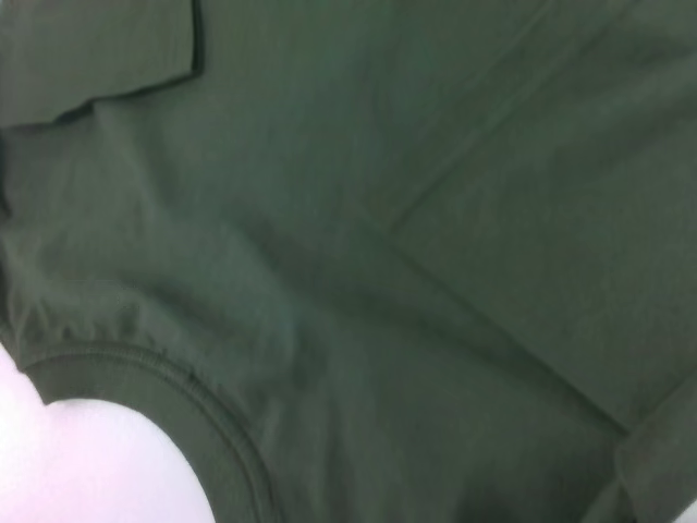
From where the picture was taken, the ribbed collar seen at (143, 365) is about 0.304 m away.
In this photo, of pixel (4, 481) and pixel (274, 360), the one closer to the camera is pixel (274, 360).
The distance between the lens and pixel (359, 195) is 0.261 m.
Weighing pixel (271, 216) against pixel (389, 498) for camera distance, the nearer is pixel (389, 498).
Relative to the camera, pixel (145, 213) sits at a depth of 0.319 m.
